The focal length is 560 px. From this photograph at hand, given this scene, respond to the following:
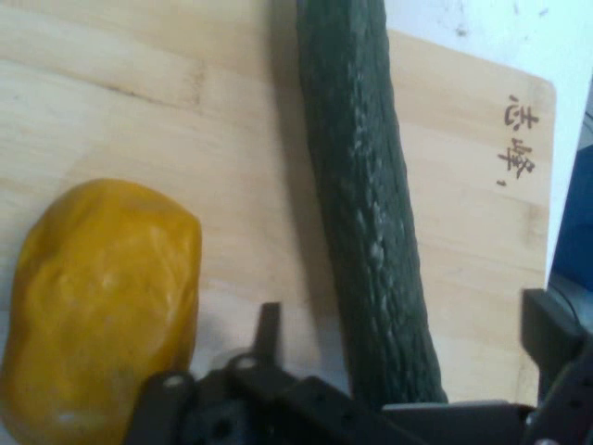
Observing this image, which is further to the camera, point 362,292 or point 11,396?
point 362,292

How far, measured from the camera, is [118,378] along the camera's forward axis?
6.76 inches

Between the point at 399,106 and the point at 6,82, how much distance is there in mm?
168

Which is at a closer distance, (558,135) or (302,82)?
(302,82)

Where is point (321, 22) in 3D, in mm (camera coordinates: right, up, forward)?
(9, 77, 219)

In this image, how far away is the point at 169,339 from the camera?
18.0 cm

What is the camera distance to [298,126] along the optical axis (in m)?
0.250

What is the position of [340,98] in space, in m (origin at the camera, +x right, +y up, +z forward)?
(0.016, 0.047, 0.212)

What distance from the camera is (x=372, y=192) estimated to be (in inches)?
8.11

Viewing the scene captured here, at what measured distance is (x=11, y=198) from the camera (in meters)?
0.214

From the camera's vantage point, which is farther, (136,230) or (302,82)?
(302,82)

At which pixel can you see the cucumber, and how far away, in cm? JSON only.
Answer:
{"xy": [365, 214], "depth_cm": 20.5}

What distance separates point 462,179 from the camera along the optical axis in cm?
26.7

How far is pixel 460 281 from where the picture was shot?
0.256m

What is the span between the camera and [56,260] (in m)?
0.174

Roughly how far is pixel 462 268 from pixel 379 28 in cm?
11.3

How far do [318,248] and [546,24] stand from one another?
18.1 cm

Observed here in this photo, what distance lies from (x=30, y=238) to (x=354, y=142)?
0.381ft
